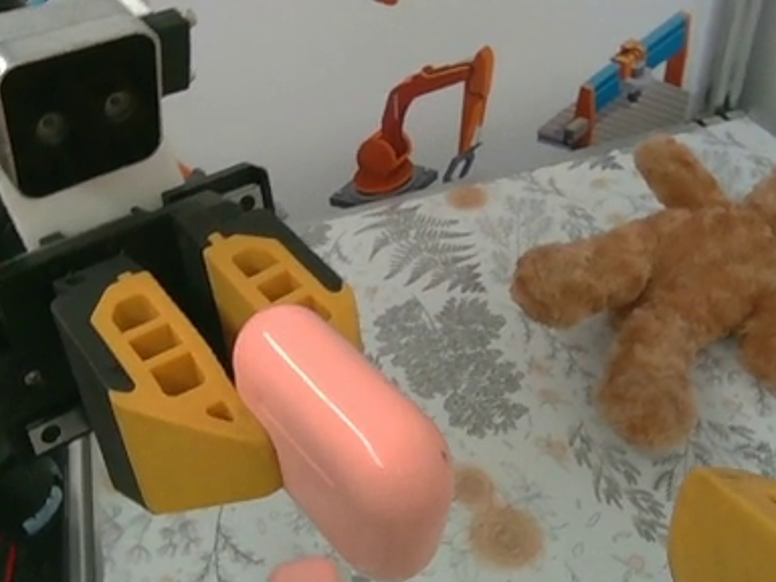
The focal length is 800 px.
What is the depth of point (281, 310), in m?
0.178
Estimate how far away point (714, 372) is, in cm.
58.7
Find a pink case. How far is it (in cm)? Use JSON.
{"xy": [366, 465], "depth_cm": 14.9}
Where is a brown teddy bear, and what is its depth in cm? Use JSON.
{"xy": [712, 267], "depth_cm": 57.6}
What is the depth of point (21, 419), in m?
0.228
